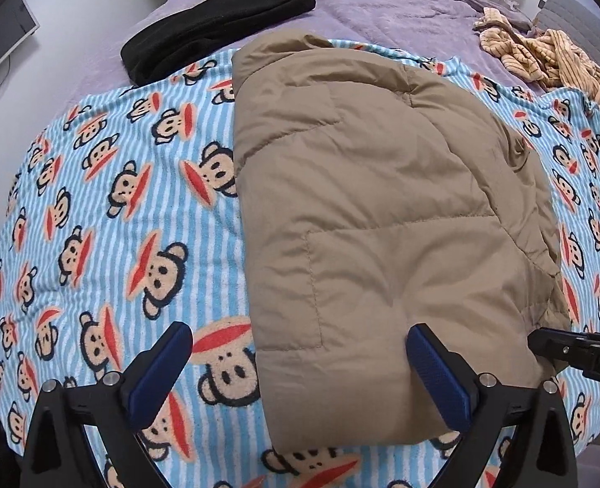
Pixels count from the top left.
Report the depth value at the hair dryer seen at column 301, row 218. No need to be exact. I don't see any hair dryer in this image.
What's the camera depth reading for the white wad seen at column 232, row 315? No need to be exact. I can't spot any white wad.
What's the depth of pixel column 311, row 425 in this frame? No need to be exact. It's roughly 12 cm from the lens.
